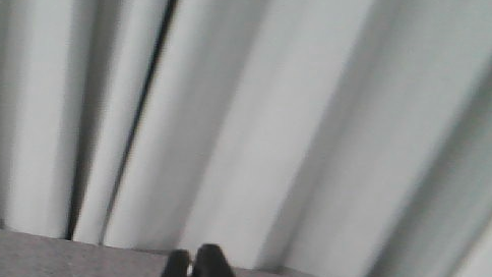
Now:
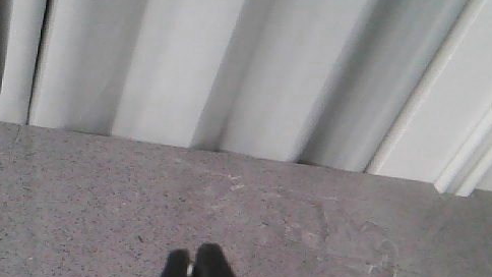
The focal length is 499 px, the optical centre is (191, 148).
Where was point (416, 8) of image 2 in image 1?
[480, 144]
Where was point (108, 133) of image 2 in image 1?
hidden
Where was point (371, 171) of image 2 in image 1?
out of view
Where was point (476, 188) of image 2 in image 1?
out of view
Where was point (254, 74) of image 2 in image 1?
[315, 200]
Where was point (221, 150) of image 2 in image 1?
[284, 272]
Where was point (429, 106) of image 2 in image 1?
out of view
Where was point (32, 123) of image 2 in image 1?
[105, 244]
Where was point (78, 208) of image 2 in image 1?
out of view
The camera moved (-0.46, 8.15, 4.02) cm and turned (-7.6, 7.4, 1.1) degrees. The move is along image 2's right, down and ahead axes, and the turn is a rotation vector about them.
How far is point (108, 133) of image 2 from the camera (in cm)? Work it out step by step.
Match in image 1: hidden, so can't triangulate
Depth ~ 77.7 cm
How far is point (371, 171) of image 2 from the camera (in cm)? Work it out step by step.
Match in image 1: out of view, so can't triangulate
Depth ~ 82.8 cm
